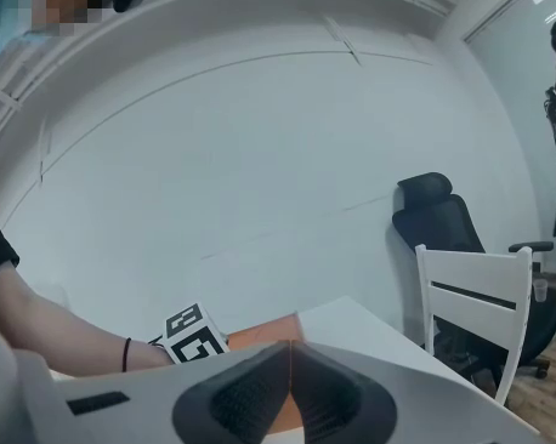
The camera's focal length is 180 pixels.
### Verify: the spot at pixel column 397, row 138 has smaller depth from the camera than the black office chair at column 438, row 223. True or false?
false

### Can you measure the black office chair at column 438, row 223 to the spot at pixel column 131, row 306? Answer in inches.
68 in

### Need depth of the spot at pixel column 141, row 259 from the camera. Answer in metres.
0.83 m

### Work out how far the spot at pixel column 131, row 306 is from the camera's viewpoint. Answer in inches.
31 in

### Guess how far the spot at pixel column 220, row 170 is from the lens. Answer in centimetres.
89 cm

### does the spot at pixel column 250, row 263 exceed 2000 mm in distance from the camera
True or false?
false

